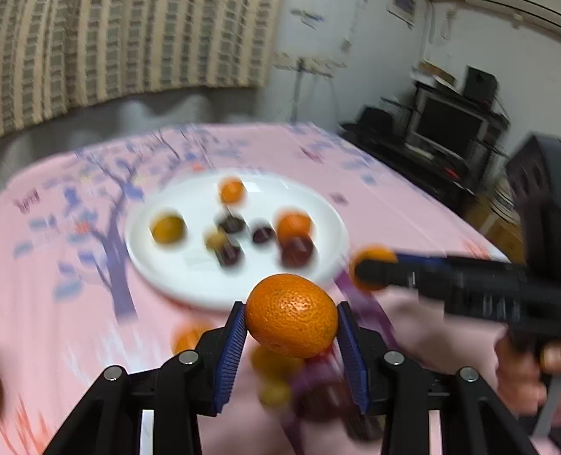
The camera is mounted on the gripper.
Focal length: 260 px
Question: Which object has the greater depth, the point at <311, 213> or the point at <462, 299>? Reply in plain English.
Answer: Given the point at <311, 213> and the point at <462, 299>, the farther one from the lens is the point at <311, 213>.

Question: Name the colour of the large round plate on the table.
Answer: The large round plate is white.

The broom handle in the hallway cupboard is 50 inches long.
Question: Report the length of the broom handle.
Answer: The broom handle is 50 inches long.

Question: For this image, determine the depth of the point at <489, 165>. Roughly is fine. Reply in plain English.
Answer: Relative to the camera, the point at <489, 165> sits at a depth of 996 mm.

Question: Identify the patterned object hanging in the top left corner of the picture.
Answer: A curtain

Question: Is the orange near <292, 320> more than 200 mm from where the picture was taken? Answer yes or no.
Answer: No

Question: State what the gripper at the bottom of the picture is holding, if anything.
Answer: An orange round fruit

Question: Estimate how far from the lens the point at <329, 123> is. Roughly is fine. Reply in plain English.
Answer: The point at <329, 123> appears at a camera distance of 1329 mm.

